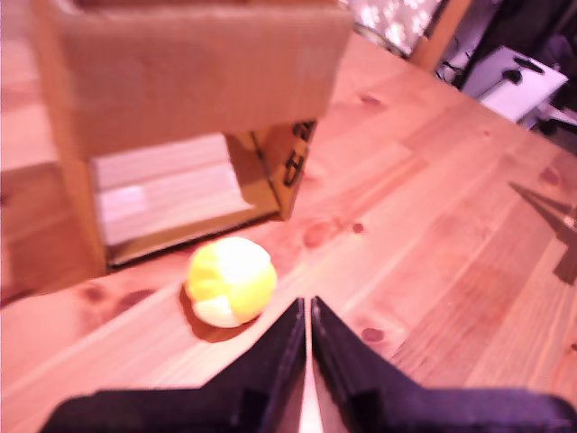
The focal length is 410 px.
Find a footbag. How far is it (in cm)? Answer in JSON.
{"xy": [232, 280], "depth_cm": 24.5}
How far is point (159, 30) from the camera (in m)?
0.174
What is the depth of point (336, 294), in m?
0.307
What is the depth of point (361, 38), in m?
0.653
